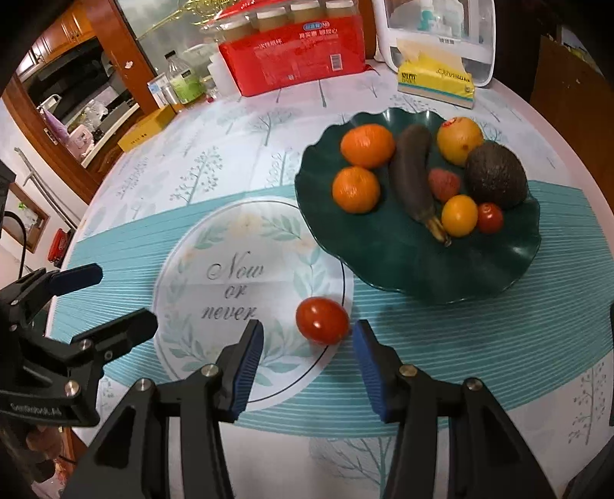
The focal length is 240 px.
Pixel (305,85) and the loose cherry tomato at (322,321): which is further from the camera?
pixel (305,85)
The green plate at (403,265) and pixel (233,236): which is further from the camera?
pixel (233,236)
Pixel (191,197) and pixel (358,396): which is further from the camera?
pixel (191,197)
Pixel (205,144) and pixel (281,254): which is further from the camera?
pixel (205,144)
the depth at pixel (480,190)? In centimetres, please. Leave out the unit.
14.8
